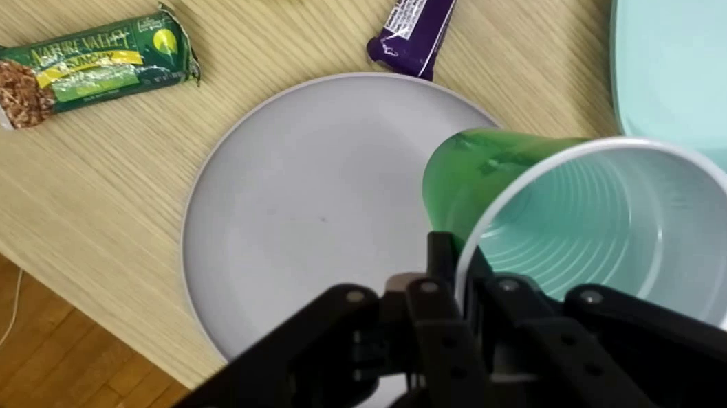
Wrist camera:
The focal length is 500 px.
> distance camera pixel 541,301
(Unit: centimetres) No need to be exact.
12
> What distance separates the round grey plate located at 304,209 from the camera (centimetres)? No need to be exact.
36
> distance camera the green plastic cup located at 584,217
(Unit: centimetres) No need to be exact.
21
